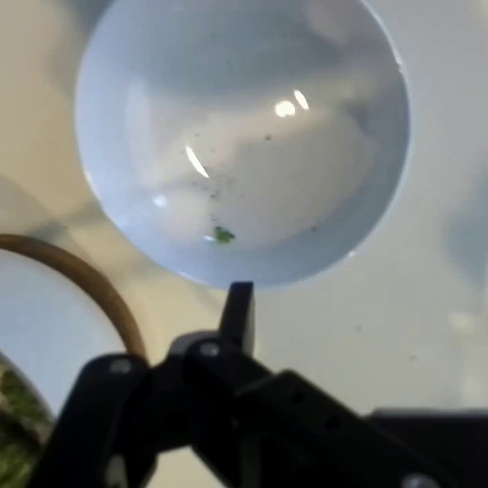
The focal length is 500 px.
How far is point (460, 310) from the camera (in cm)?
33.8
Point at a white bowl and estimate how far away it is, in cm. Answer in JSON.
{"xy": [242, 112], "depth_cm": 30.7}
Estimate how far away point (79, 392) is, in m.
0.099
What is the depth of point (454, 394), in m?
0.352
